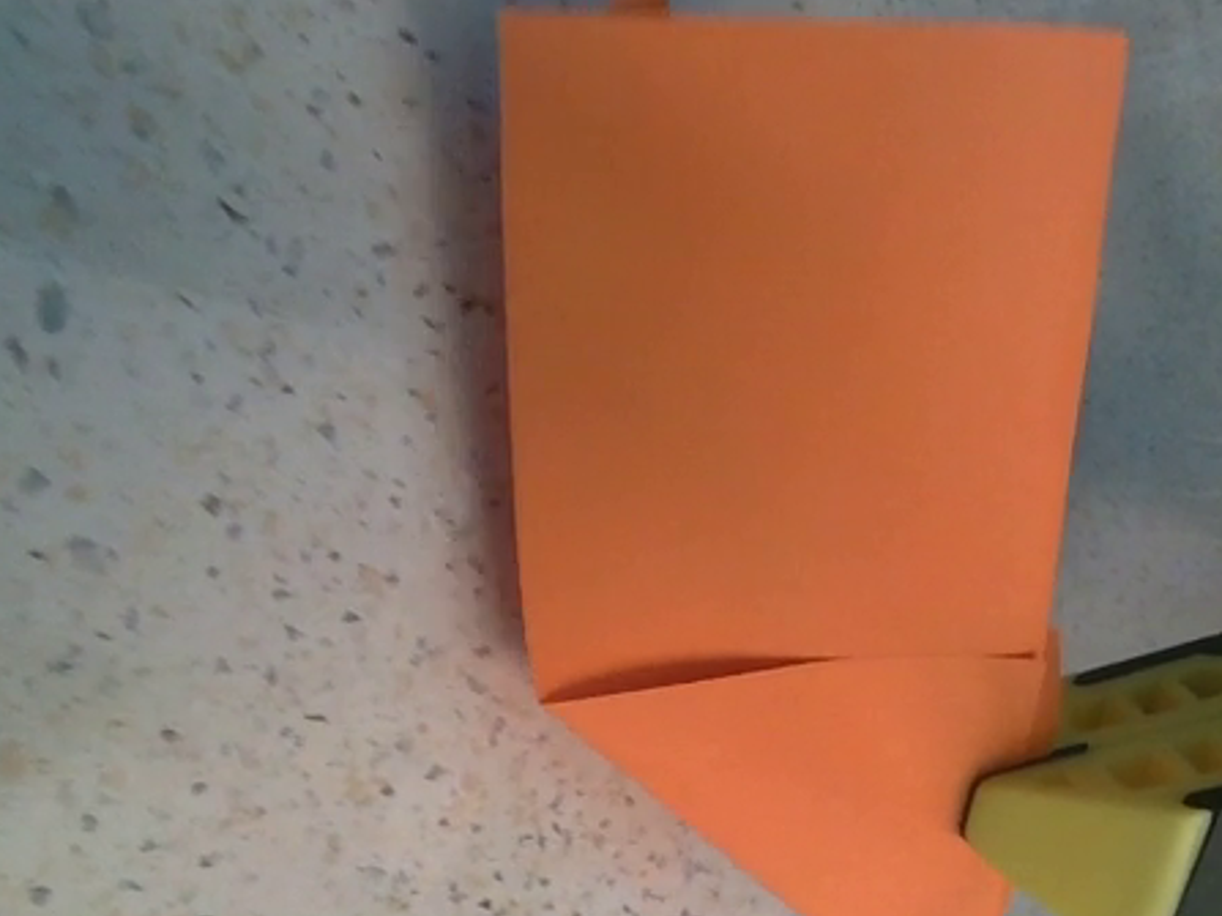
**Width of the orange paper please.**
approx. 8.8 centimetres

**Could you tell me how long the orange paper is in the real world?**
approx. 13.0 centimetres

**How far is the orange paper from me, looking through this camera?**
approx. 14.8 centimetres

